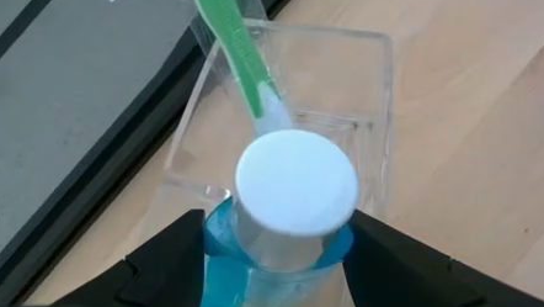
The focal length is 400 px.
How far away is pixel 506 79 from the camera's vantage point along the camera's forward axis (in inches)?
7.14

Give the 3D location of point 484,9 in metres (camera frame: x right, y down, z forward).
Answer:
(0.095, -0.065, 0.188)

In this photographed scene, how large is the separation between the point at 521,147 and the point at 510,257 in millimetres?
45

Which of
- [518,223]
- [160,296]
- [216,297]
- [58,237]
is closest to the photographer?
[160,296]

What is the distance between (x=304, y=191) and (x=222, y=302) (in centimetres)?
4.4

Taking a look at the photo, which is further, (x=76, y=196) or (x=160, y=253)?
(x=76, y=196)

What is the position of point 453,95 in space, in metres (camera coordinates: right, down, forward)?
(0.080, -0.026, 0.184)

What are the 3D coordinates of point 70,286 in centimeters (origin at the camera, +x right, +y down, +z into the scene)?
(-10.3, 6.8, 19.5)

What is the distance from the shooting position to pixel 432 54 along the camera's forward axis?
0.19 m

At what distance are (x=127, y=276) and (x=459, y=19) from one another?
184 millimetres

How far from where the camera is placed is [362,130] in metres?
0.19

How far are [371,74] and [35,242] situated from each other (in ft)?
0.61

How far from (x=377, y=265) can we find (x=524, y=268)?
0.379ft

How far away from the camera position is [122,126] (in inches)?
7.74

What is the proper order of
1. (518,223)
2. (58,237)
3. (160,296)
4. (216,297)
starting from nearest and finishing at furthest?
(160,296)
(216,297)
(518,223)
(58,237)

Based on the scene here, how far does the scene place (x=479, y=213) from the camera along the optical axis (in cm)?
17.3

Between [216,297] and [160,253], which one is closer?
[160,253]

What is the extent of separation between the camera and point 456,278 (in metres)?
0.07

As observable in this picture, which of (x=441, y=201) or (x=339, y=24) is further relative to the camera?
(x=339, y=24)

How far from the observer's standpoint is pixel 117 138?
0.20 metres

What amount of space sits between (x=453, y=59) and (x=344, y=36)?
5.0cm

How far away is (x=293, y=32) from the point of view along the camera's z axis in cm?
20.0

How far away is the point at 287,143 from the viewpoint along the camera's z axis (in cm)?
8.7
